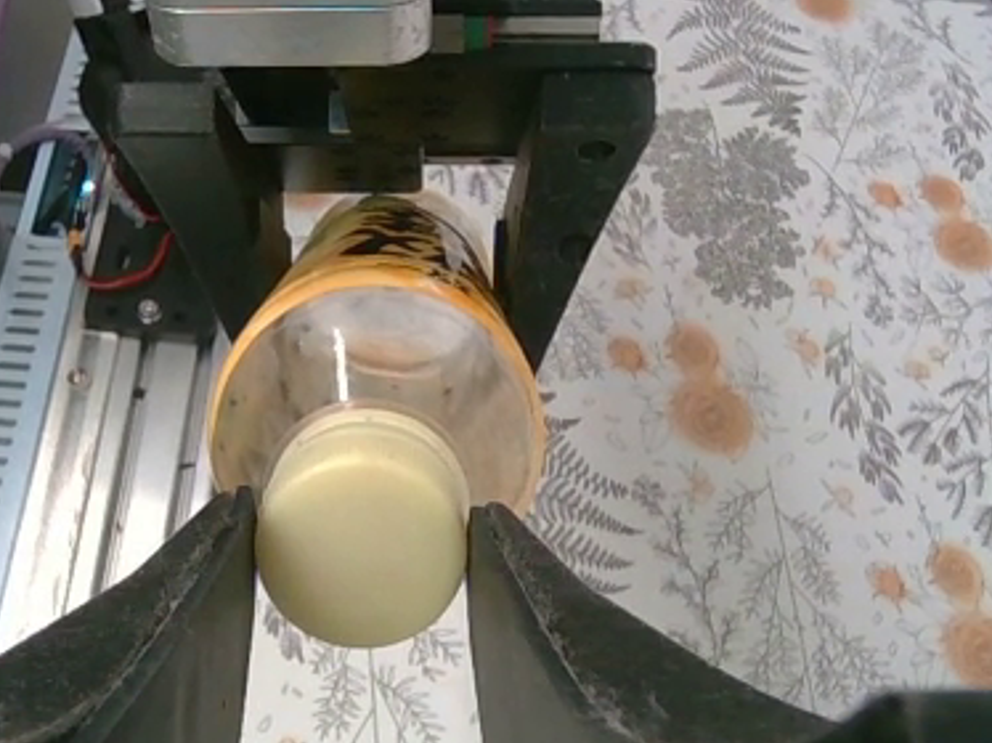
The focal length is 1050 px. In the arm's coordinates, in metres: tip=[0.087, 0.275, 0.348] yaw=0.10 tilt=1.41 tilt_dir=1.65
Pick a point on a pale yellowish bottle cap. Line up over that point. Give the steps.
Pale yellowish bottle cap: at (362, 529)
Where the gripper would land: (359, 522)
Offset right in the image ≈ 0.001 m
Offset up in the image ≈ -0.003 m
Image right, in the arm's axes = (cos(yaw), sin(yaw)) = (cos(0.10), sin(0.10)) = (0.995, 0.100)
Image up, in the arm's axes = (-sin(yaw), cos(yaw)) = (-0.100, 0.995)
Move = offset right × image right + offset up × image up = 0.001 × (0.995, 0.100) + (-0.003) × (-0.100, 0.995) = (0.001, -0.003) m
Goal = tip + move = (0.087, 0.275) + (0.001, -0.003) = (0.088, 0.272) m
Length of the move = √(0.001² + (-0.003)²) = 0.003 m
Lined up before the move (within 0.02 m)? 0.003 < 0.02, so yes
